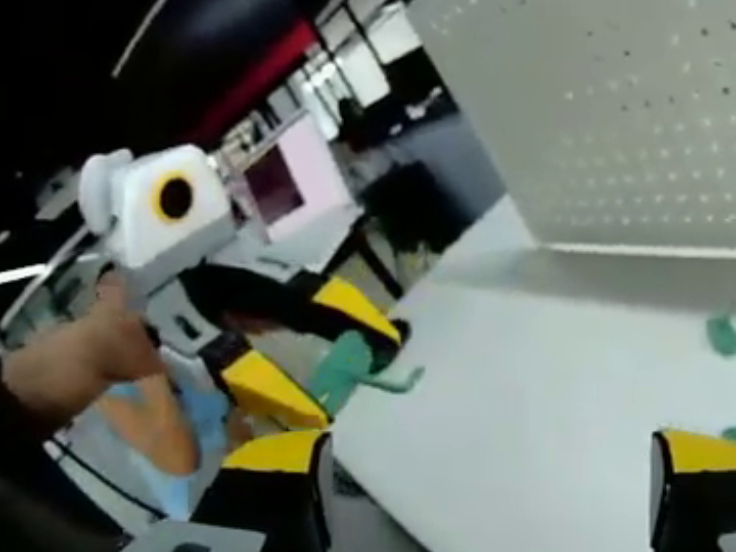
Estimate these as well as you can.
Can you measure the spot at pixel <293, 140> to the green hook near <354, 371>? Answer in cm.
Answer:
roughly 80 cm
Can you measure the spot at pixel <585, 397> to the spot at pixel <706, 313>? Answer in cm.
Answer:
roughly 14 cm
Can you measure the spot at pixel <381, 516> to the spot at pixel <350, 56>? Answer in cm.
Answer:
roughly 578 cm
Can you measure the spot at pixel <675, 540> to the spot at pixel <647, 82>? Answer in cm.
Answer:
roughly 36 cm
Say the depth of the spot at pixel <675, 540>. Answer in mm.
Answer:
roughly 58 mm
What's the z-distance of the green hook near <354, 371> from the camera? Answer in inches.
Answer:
roughly 7 in
